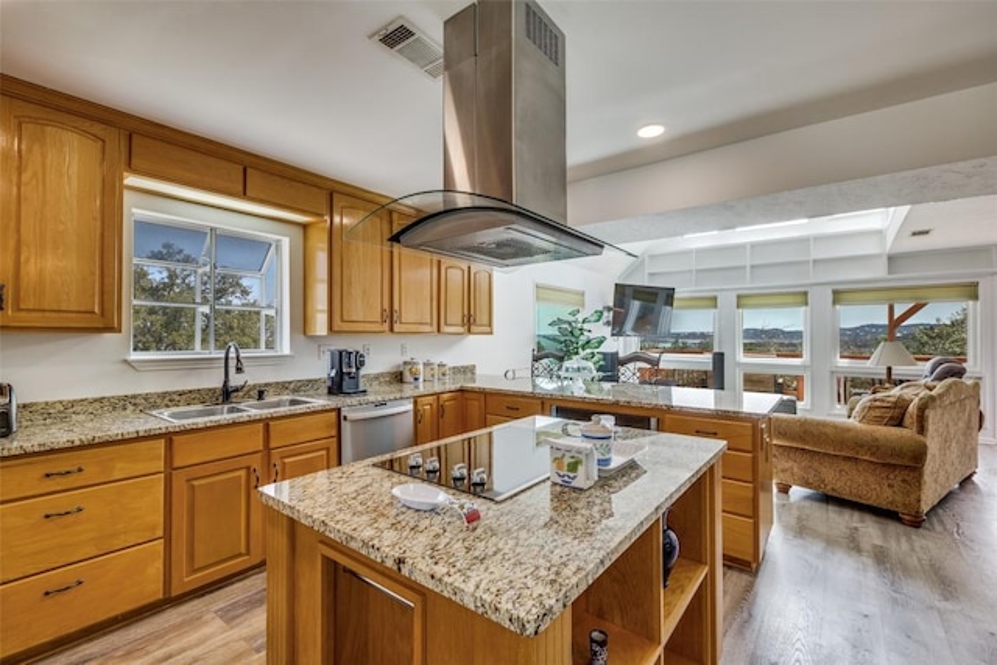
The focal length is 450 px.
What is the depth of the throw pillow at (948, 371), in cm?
407.6
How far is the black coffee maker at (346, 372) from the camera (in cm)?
319.7
